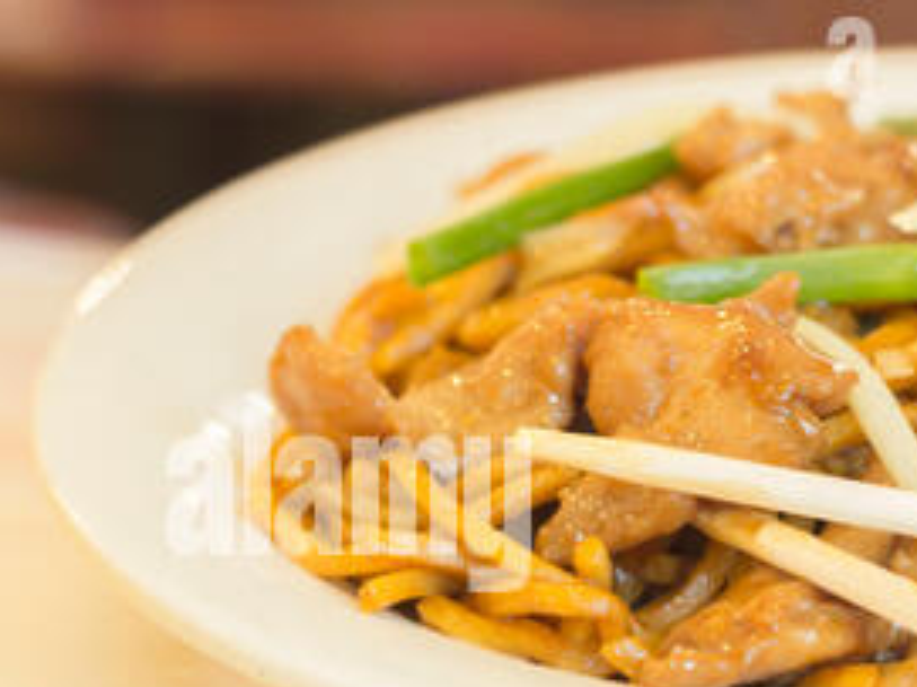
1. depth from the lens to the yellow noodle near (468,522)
About 37.8 centimeters from the camera.
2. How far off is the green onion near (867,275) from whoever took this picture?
Approximately 39.5 centimeters.
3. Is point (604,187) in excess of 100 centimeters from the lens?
no
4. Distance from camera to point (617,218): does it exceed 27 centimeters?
yes
